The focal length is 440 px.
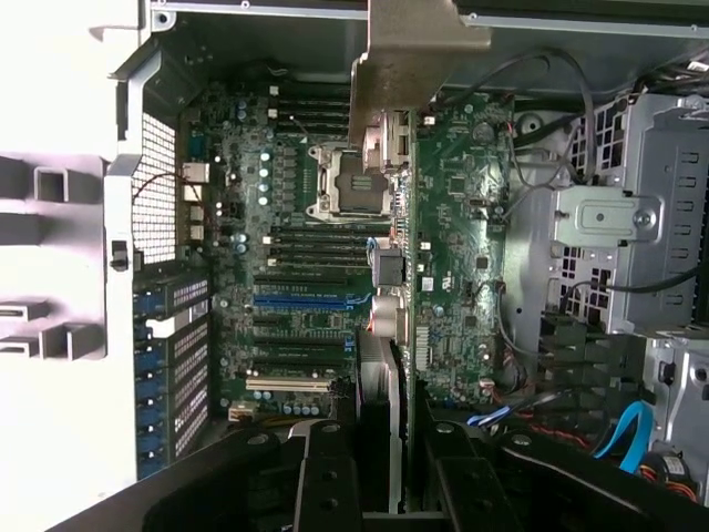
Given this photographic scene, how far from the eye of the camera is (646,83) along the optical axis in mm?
366

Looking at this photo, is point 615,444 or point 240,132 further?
point 240,132

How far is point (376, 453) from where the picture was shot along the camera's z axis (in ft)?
0.389

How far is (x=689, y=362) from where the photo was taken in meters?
0.333

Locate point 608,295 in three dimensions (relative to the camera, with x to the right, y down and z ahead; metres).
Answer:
(0.213, 0.020, 0.361)

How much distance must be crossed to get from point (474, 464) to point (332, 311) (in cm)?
34.3

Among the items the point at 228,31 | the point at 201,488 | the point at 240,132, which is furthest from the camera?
the point at 240,132

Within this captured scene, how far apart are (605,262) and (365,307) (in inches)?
8.45

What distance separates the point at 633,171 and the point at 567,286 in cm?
12.4

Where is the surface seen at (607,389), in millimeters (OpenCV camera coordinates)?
(211, 98, 359)

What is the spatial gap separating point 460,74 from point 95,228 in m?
0.378

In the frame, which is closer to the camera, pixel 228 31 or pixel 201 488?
pixel 201 488

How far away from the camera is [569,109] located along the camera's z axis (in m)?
0.428

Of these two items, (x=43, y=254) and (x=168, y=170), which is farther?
(x=43, y=254)

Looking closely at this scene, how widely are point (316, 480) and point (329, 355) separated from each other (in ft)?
1.155

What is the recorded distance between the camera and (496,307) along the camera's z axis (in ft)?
1.400

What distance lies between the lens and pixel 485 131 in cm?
41.1

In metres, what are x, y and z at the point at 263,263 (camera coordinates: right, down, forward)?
(-0.087, -0.008, 0.423)

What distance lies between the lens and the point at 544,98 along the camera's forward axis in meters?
0.420

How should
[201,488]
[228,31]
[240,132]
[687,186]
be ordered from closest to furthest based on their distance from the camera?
[201,488]
[228,31]
[687,186]
[240,132]

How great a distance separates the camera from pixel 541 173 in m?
0.432

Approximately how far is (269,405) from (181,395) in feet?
0.344

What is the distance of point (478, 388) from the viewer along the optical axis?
44.0 cm
